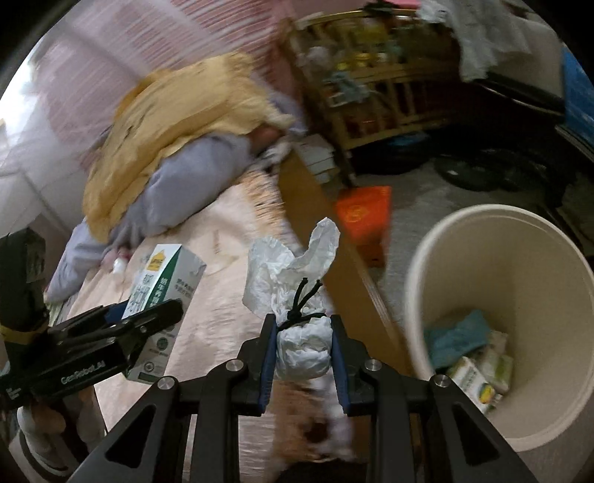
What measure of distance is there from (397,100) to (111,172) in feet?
3.609

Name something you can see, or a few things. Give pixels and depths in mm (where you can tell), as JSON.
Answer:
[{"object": "cream waste bin", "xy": [550, 268]}, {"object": "orange box", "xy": [366, 212], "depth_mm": 776}, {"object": "wooden shelf rack", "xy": [371, 93], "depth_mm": 733}]

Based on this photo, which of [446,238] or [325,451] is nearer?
[325,451]

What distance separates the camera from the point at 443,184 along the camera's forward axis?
866 mm

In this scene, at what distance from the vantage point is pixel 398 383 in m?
0.063

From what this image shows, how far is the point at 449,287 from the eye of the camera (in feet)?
0.868

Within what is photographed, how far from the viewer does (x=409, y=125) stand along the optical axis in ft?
2.768

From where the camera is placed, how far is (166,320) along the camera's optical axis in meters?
0.142

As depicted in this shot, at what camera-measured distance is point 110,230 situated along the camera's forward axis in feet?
1.765

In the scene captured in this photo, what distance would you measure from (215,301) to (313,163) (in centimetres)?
93.7

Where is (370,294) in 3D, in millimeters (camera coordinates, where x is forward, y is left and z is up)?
(210, -68, -30)

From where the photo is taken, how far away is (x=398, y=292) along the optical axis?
693 millimetres

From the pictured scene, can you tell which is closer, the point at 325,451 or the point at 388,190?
the point at 325,451

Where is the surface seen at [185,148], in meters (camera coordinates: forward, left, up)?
(0.379, 0.228, 0.231)

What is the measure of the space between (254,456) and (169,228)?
1.742 ft

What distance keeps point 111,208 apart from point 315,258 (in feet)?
2.302

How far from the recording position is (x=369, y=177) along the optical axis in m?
1.063

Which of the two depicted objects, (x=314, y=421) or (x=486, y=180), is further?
(x=486, y=180)
